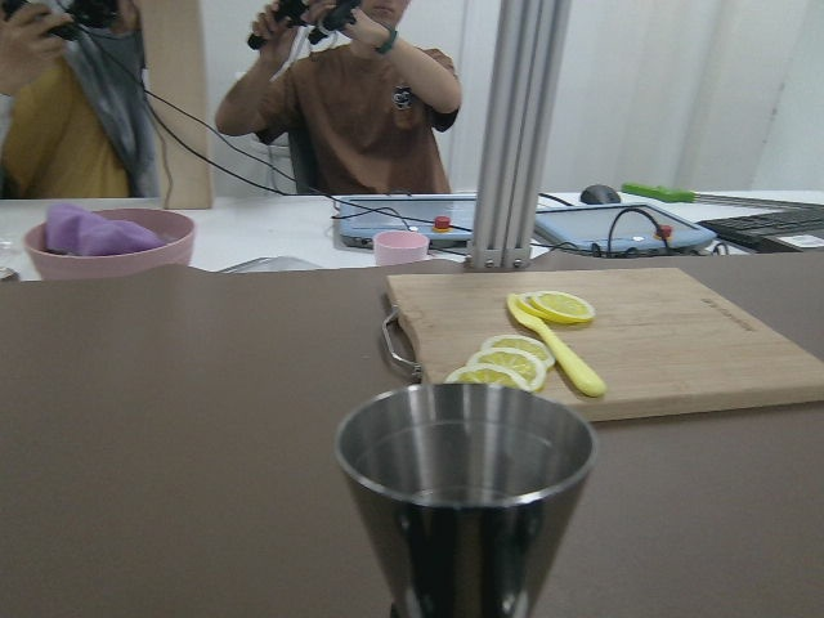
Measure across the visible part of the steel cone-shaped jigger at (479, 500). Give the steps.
Actual size ≈ 5.8 cm
Opposite edges: (355, 500), (576, 500)
Size in the image = 576 - 355 = 221 px
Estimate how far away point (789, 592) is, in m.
0.298
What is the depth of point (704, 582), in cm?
30.2
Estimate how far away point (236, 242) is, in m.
0.997
